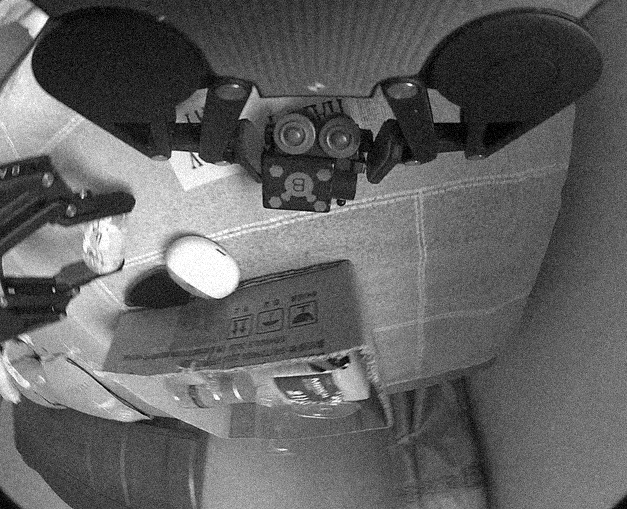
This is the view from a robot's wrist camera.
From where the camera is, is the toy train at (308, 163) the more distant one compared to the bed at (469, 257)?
Nope
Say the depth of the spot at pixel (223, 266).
20.1 cm
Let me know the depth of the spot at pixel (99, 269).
16.0 cm
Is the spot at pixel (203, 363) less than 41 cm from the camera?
Yep
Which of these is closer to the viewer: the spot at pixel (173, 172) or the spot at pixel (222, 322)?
The spot at pixel (173, 172)
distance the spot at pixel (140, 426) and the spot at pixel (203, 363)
110.4 cm
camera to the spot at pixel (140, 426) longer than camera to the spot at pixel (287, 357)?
Yep
